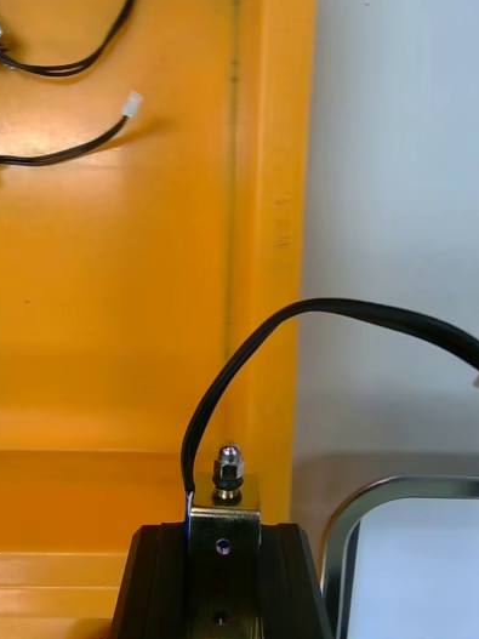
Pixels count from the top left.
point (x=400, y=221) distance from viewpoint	22 centimeters
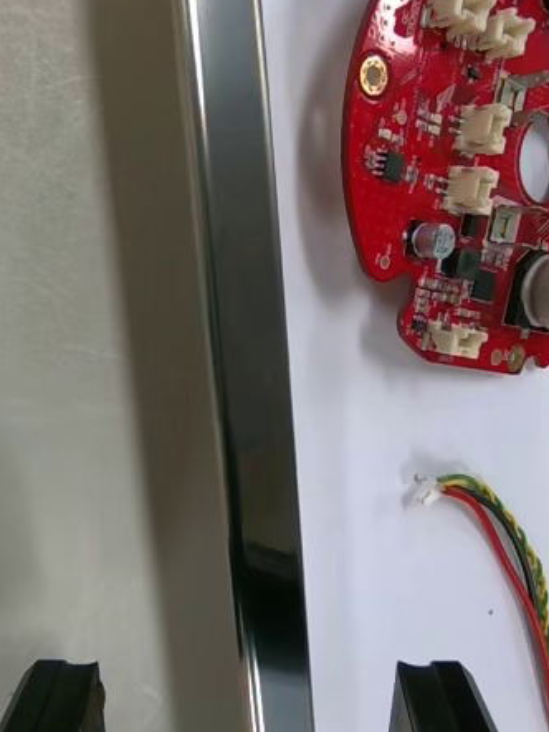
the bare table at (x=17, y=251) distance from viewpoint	11 centimeters
